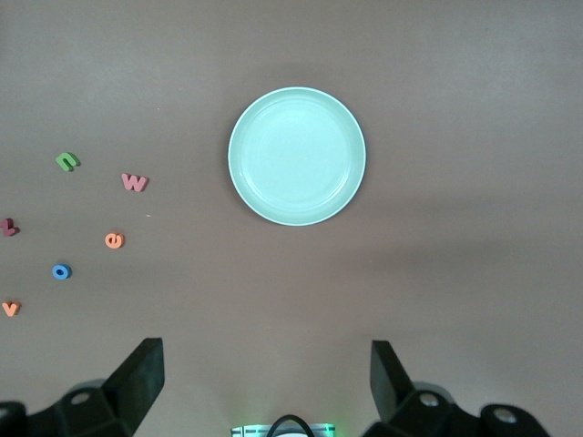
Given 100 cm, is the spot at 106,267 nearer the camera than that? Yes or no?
yes
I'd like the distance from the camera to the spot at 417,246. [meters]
0.572 m
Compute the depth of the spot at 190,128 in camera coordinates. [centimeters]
51.8 cm
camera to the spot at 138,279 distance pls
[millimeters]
581 mm
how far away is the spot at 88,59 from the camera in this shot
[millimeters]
491 mm
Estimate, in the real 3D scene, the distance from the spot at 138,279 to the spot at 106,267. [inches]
2.1 in
